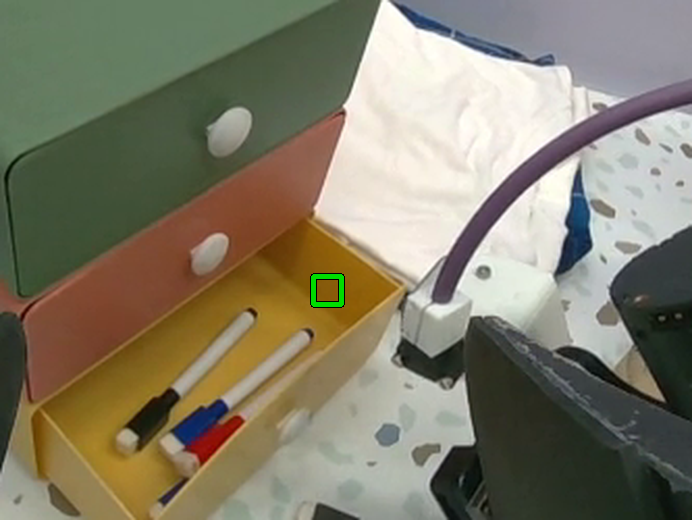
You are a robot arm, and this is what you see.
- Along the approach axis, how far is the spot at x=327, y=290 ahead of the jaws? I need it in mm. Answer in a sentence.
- Depth-wise, along the approach, the spot at x=327, y=290 lies in front of the fingers by 195 mm.
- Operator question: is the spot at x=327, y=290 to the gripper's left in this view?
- No.
